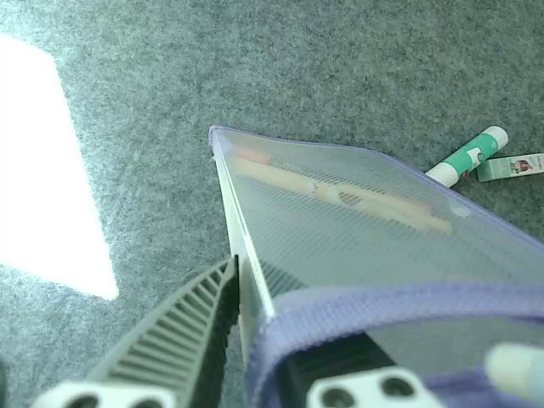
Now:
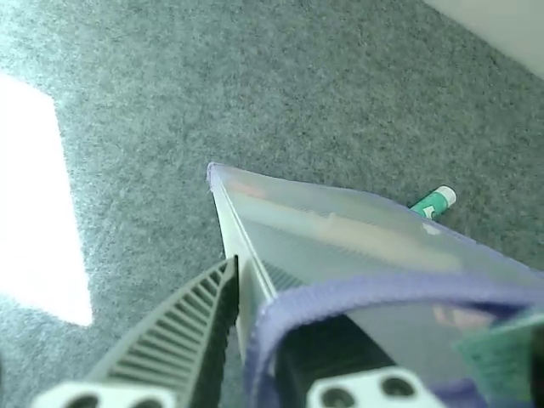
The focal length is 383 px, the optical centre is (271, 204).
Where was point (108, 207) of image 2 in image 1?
[122, 172]
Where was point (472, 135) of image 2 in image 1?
[528, 66]
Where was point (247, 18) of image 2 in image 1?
out of view
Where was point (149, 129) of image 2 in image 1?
[159, 83]
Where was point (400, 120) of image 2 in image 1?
[443, 53]
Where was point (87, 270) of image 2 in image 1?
[106, 240]
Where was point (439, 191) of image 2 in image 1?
[487, 132]
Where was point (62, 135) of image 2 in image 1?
[67, 96]
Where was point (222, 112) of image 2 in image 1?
[239, 58]
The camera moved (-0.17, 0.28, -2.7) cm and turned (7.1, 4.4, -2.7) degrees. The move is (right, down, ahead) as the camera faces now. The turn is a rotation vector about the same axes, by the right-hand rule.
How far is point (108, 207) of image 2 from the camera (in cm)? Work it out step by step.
In image 1: (122, 172)
Lens distortion: small
Without the rotation = (122, 172) rotated by (-7.1, -4.4, 2.7) degrees = (88, 211)
Parallax in x = 88 - 108 = -20 px
Pixels from centre = 88 - 271 = -183 px
Depth = (focal length * move right - pixels from centre * move ahead) / parallax = (383 * (-0.17) - (-183) * (-2.7)) / (-20) = (-65.11 - 494.1) / (-20) = -559.21 / (-20) = 28.0 cm
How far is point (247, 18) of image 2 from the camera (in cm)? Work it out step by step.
In image 1: out of view, so can't triangulate
Depth by eye: about 36.5 cm
